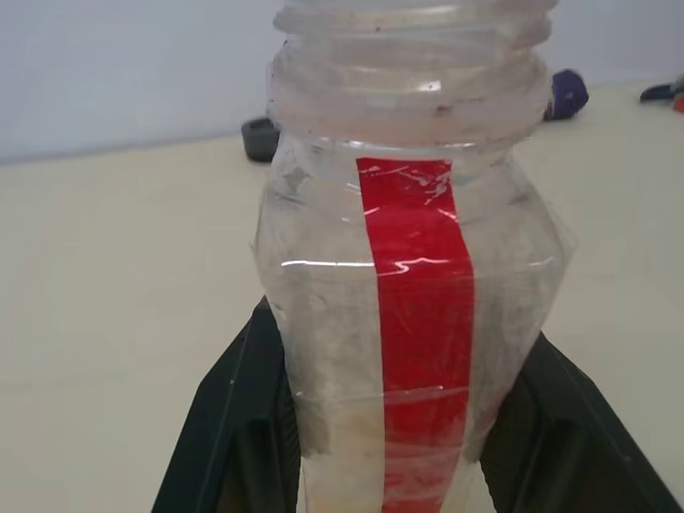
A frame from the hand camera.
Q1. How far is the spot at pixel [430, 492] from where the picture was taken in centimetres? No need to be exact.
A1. Close to 7 centimeters.

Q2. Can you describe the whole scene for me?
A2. A clear plastic bottle with a vertical red strip down its front is held between two dark gripper fingers. Behind it is a pale cream surface meeting a plain whitish wall. A few small objects sit toward the back, including a dark rounded one, a purple one, and something black and red at the right edge.

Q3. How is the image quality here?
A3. The picture is somewhat soft, with the small objects in the background looking blurry.

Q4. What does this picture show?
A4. It shows a close-up of a transparent bottle with a red stripe between the dark fingers of a gripper, above a cream-colored surface.

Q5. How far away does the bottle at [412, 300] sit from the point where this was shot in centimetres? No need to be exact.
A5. Close to 6 centimeters.

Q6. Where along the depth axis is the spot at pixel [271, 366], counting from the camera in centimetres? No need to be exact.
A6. 6 centimeters or so.

